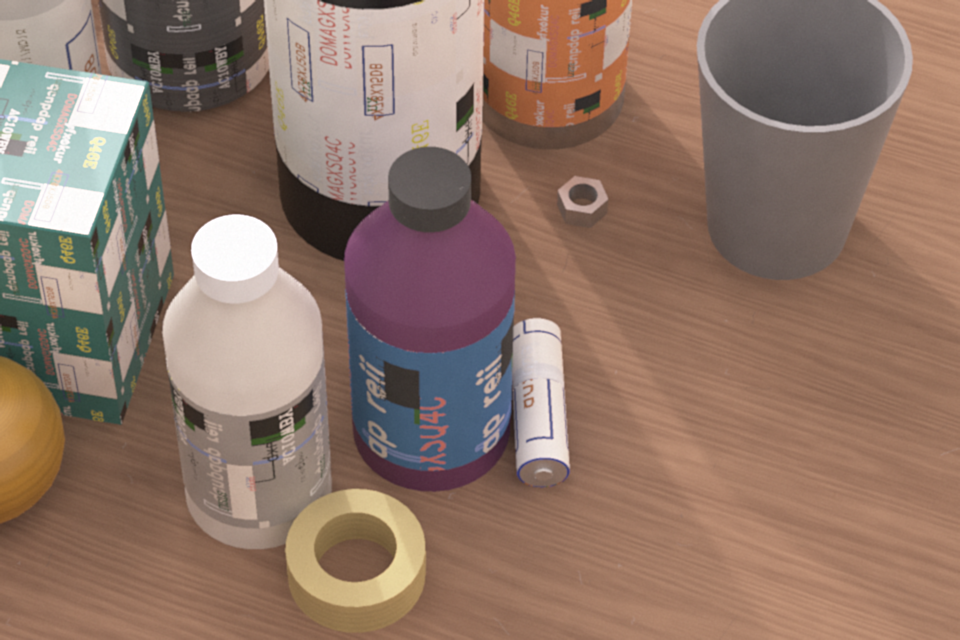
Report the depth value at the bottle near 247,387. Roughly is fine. Roughly 94 centimeters from the viewpoint.
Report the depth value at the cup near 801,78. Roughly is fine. Roughly 110 centimeters from the viewpoint.
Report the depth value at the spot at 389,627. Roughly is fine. Roughly 100 centimeters from the viewpoint.
